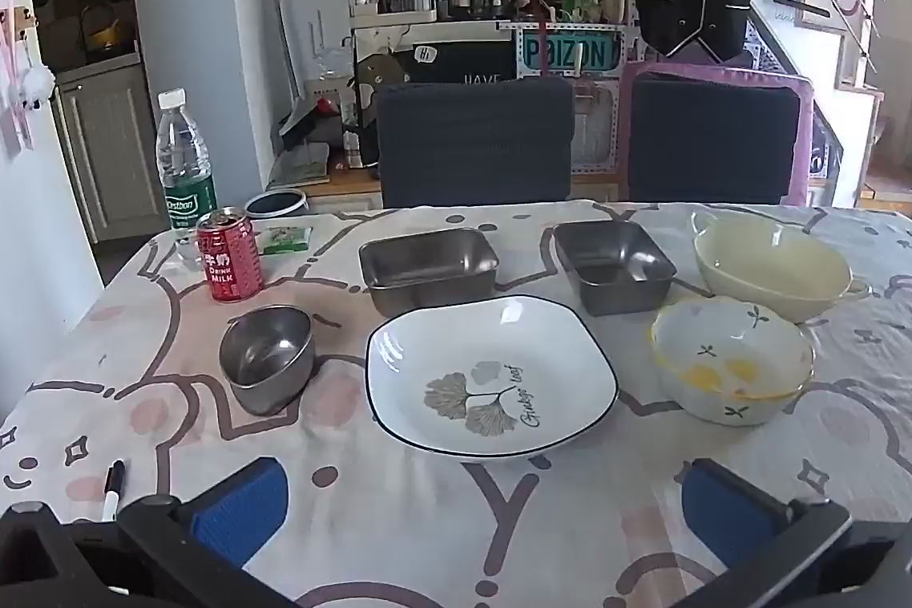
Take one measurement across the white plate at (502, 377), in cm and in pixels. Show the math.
Real size ≈ 17.7 cm
Edges: (369, 399), (608, 361)
Apparent size = √((608 - 369)² + (399 - 361)²) = 242 px
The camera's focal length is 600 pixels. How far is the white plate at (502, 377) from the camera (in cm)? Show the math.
Depth = focal length × real size / apparent size = 600 × 17.7 / 242 = 43.9 cm
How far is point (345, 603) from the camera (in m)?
0.346
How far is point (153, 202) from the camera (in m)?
2.338
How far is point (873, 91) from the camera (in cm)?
211.5
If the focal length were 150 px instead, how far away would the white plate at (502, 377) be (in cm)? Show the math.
Depth = focal length × real size / apparent size = 150 × 17.7 / 242 = 11.0 cm
